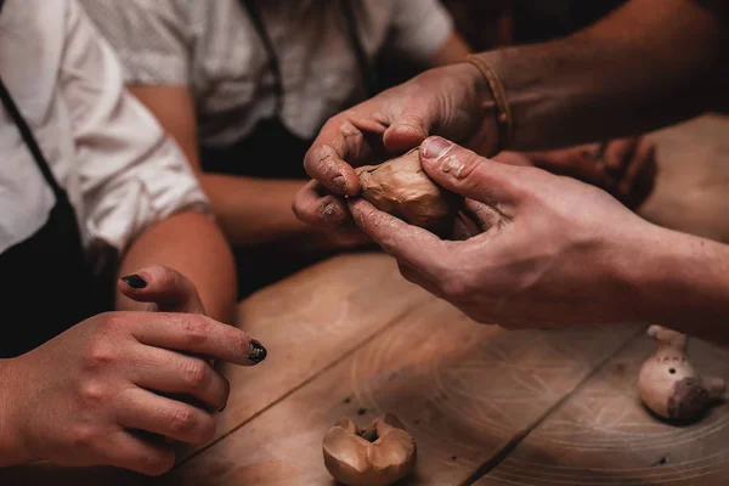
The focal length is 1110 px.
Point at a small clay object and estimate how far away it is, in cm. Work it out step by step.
Position in the image: (410, 192)
Endpoints: (361, 167), (455, 218)
Apparent span = √((455 − 361)² + (218 − 167)²) = 107 px
Actual span ≈ 5.9 cm
Distance from the camera = focal length × actual span / apparent span = 1110 × 5.9 / 107 = 61.2 cm
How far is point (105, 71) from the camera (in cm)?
76.4
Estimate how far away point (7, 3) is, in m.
0.709
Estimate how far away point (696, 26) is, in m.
0.800
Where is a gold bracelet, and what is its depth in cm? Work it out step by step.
Position in the image: (498, 101)
Endpoints: (481, 57), (508, 142)
Apparent span = √((508 − 481)² + (142 − 57)²) = 89 px
Actual span ≈ 6.1 cm
Distance from the camera = focal length × actual span / apparent span = 1110 × 6.1 / 89 = 76.1 cm
